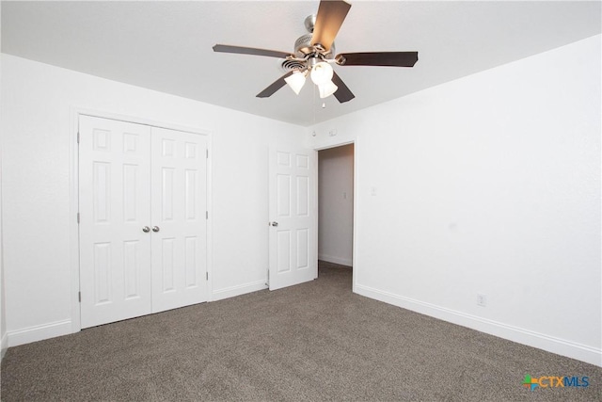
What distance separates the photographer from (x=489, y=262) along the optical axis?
2.62 m

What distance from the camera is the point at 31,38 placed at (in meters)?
2.11

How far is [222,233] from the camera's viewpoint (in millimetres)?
3613

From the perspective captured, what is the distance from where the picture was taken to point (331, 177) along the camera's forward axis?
5781mm

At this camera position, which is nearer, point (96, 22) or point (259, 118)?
point (96, 22)

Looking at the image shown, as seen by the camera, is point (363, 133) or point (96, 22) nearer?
point (96, 22)

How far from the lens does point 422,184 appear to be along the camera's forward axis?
3.12 metres

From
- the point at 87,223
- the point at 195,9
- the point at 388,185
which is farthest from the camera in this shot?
the point at 388,185

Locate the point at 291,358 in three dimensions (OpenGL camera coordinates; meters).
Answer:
(-0.08, -1.25, -2.21)

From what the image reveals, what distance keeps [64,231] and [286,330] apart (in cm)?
229

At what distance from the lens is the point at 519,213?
2.46m

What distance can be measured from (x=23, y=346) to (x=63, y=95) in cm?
225

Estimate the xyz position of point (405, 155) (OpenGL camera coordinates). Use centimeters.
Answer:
(124, 53, -328)

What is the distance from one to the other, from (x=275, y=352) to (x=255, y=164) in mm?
2463

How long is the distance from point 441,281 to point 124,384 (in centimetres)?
293

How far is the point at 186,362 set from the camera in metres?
2.15

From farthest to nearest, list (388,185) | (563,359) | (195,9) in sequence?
(388,185), (563,359), (195,9)

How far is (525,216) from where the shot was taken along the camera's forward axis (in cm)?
243

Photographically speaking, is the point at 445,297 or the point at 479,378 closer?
the point at 479,378

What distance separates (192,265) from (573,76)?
4079 millimetres

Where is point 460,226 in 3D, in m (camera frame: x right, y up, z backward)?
(1.62, -0.26, -2.82)

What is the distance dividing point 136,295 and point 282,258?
1.83m

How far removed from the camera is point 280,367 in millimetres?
2090
